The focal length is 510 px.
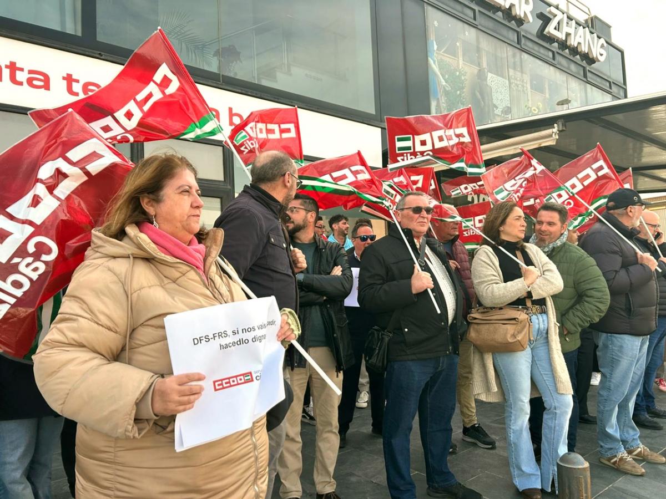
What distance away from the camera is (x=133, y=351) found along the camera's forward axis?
170 cm

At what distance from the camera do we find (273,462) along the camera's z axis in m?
3.05

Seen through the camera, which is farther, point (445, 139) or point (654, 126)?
point (654, 126)

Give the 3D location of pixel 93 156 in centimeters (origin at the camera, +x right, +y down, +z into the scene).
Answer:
(-114, -45, 244)

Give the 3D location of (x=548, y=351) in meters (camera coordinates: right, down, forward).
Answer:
(1.57, 0.74, 3.74)

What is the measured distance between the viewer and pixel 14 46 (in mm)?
5840

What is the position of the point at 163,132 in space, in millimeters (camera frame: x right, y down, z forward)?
(-1025, -709, 3092)

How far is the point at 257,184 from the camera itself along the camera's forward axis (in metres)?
3.12

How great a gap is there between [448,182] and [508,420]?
15.7 ft

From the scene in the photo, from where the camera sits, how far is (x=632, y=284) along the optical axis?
14.1ft

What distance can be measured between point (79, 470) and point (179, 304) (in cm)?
68

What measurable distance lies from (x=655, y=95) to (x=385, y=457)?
703 centimetres

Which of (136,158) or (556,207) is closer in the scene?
(556,207)

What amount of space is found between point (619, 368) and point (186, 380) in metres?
3.94

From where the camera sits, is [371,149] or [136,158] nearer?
[136,158]

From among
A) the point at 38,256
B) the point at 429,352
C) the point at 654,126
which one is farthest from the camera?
the point at 654,126

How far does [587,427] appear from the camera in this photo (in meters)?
5.25

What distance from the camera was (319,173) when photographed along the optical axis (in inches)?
211

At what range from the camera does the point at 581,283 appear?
398 centimetres

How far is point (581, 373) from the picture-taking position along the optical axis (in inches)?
208

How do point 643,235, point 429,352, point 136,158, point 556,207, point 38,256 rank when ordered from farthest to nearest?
point 136,158
point 643,235
point 556,207
point 429,352
point 38,256

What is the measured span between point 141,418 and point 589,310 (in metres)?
3.41

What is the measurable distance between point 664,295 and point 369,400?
3.60m
